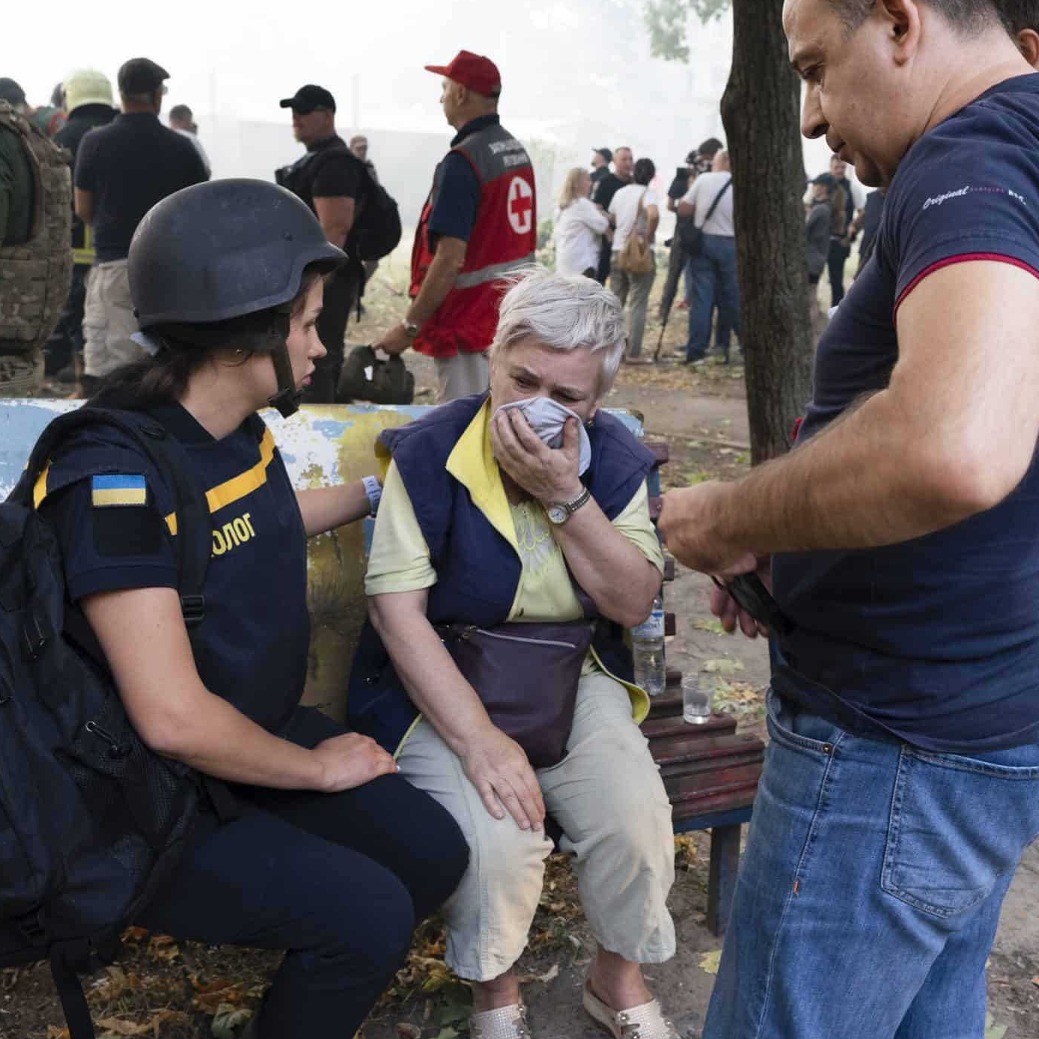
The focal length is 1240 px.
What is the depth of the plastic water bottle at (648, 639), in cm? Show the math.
Opposite edges: (659, 596), (660, 696)
Real span ≈ 25.1 cm
Span in pixels = sqrt((660 - 659)^2 + (696 - 596)^2) = 100 px
Depth = focal length * real span / span in pixels = 1240 * 25.1 / 100 = 311.2 cm
